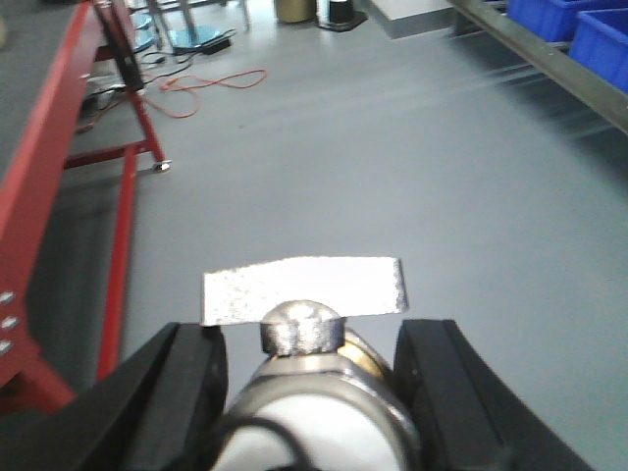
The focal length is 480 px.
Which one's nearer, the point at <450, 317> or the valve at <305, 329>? the valve at <305, 329>
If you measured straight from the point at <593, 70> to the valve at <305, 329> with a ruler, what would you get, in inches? 71.7 inches
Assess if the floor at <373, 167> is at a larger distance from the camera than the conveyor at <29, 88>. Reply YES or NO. YES
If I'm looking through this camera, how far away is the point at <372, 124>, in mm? 2310 millimeters
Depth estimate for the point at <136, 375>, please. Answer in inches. 4.0 inches
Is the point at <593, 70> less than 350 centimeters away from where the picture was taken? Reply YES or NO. YES
